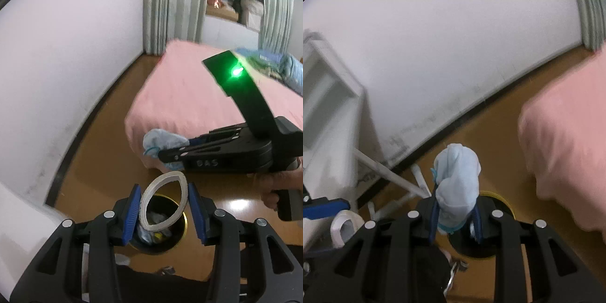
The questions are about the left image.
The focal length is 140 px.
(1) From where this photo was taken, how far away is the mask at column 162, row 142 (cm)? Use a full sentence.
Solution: Relative to the camera, the mask at column 162, row 142 sits at a depth of 20.6 cm.
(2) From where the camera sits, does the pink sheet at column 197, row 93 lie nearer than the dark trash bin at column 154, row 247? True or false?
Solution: False
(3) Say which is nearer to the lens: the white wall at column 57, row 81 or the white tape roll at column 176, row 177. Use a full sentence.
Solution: Checking the white wall at column 57, row 81 against the white tape roll at column 176, row 177, the one with less depth is the white tape roll.
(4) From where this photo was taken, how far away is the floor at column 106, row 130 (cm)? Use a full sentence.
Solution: The scene depth at the floor at column 106, row 130 is 113.2 cm.
